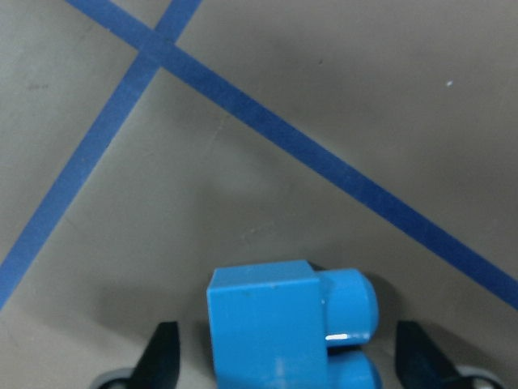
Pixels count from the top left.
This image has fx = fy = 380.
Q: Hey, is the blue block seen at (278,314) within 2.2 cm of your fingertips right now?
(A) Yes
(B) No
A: (B) No
